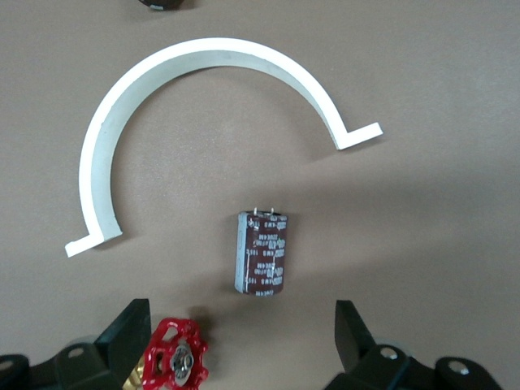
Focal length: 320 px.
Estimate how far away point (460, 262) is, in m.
0.200
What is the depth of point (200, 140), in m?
0.204
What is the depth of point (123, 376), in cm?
12.2
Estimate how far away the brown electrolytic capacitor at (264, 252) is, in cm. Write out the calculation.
Physical span: about 2.8 cm
Endpoints: (236, 251), (284, 254)
Apparent span = sqrt((284 - 236)^2 + (254 - 251)^2) = 48 px
Depth = focal length * physical span / apparent span = 320 * 2.8 / 48 = 18.7 cm
